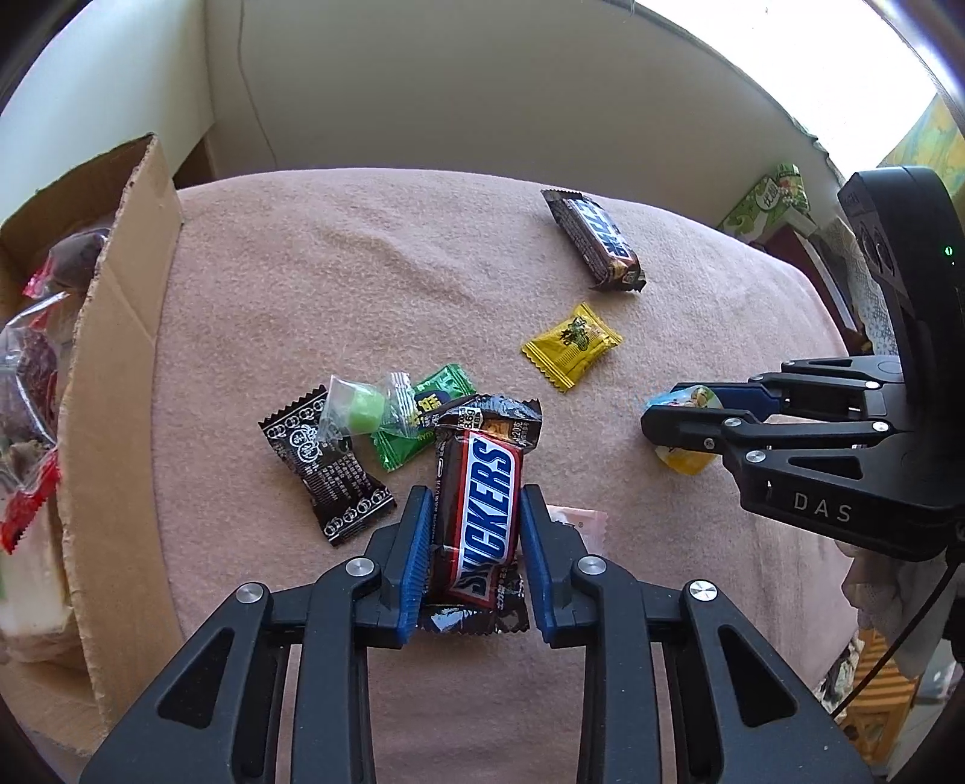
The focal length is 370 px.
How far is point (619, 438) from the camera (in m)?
0.160
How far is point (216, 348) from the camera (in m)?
0.131
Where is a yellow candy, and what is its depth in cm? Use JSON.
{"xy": [571, 347], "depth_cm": 16.4}
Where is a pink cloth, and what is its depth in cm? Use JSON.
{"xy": [363, 273], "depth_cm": 16.1}
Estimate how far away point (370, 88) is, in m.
0.409
